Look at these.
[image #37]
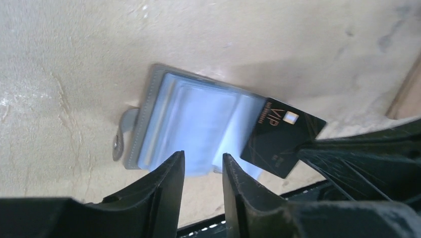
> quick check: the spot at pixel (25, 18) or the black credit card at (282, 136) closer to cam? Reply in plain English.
The spot at pixel (25, 18), by the look of it.
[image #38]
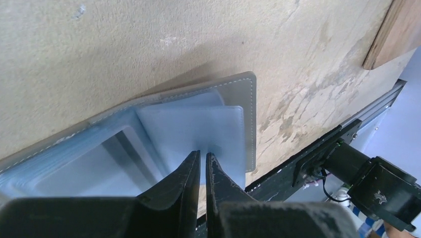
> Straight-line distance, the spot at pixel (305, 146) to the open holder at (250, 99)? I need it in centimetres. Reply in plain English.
Close to 25.9cm.
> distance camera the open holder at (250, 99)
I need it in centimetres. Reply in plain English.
The depth is 14.4cm.
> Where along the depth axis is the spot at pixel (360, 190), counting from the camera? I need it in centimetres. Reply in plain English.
It's about 34.1cm away.
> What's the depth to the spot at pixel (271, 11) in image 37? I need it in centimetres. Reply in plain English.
Approximately 19.0cm.
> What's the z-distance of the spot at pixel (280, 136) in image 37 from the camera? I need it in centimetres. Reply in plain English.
It's roughly 21.2cm from the lens.
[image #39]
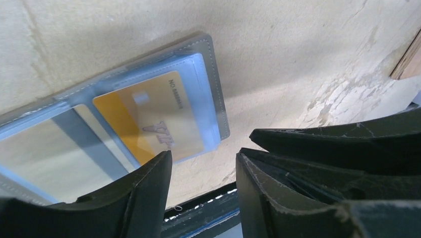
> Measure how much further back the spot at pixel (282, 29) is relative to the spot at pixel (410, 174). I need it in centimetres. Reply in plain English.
It's 6.6cm deeper.
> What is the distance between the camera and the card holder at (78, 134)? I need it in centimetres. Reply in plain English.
The depth is 14.1cm.
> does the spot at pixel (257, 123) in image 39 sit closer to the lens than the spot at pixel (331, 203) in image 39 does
No.
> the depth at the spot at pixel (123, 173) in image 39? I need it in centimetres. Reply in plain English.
Its depth is about 17.6cm.
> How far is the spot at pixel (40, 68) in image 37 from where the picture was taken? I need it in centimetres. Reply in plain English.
Looks like 14.3cm.
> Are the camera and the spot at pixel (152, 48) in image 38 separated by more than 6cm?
Yes.
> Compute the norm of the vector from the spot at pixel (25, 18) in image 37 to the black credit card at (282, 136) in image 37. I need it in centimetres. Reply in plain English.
I'd say 21.2cm.
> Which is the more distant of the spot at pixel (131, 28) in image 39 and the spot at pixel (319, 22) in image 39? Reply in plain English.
The spot at pixel (319, 22) in image 39 is more distant.
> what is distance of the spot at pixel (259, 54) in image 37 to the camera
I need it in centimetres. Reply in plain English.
I'd estimate 20.7cm.
